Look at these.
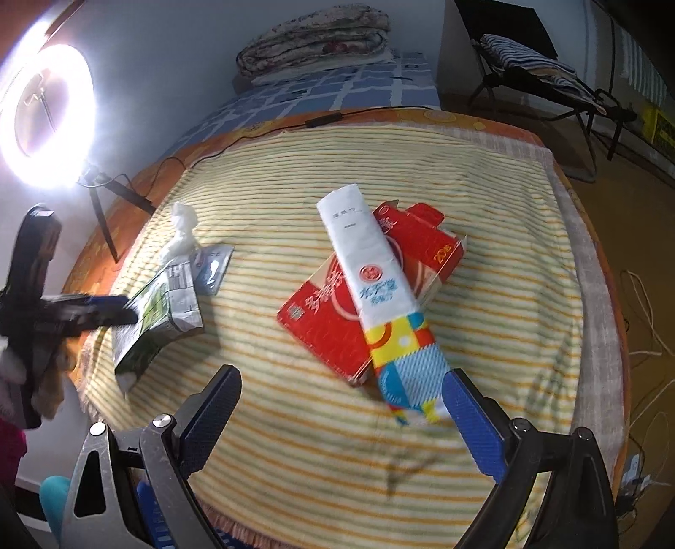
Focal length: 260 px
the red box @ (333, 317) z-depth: 0.18 meters
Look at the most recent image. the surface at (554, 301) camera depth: 0.17 meters
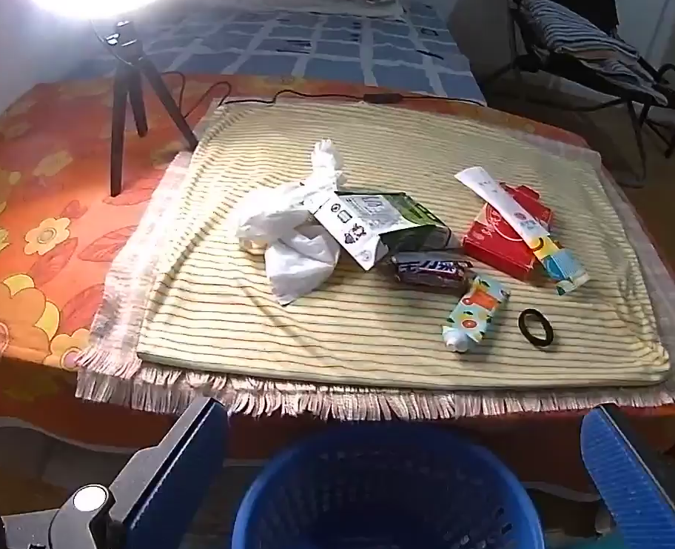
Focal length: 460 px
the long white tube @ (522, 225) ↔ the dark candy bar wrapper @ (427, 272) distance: 0.13 meters
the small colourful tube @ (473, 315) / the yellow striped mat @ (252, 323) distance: 0.20 meters
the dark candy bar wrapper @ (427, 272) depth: 0.42 meters
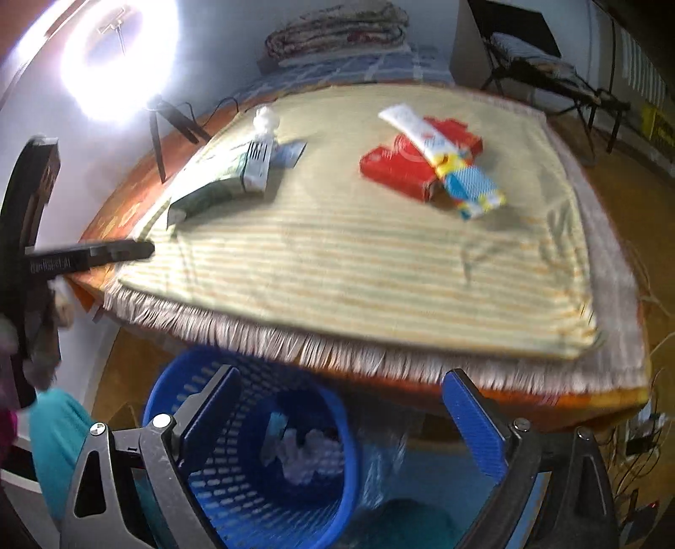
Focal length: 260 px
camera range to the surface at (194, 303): 0.21 meters
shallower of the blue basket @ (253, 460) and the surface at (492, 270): The surface at (492, 270)
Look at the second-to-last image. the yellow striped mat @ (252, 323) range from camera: 0.39 meters
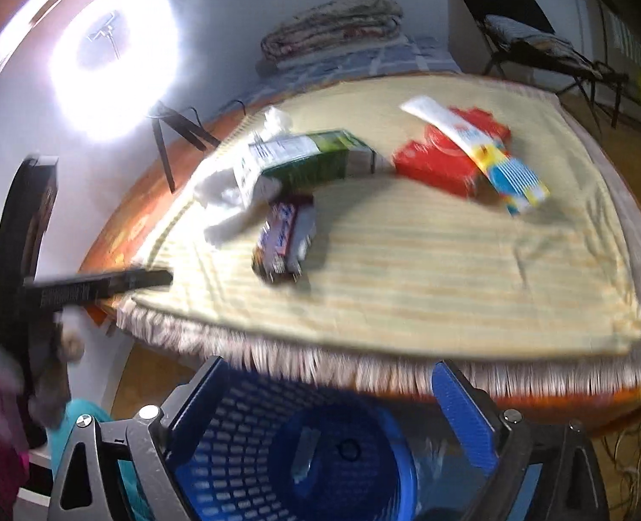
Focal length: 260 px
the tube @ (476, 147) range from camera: 0.18 meters
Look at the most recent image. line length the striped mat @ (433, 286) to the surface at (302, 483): 0.41 meters
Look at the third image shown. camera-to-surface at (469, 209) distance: 0.18 meters
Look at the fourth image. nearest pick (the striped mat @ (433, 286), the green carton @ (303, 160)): The striped mat
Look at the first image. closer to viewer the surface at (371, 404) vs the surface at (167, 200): The surface at (371, 404)
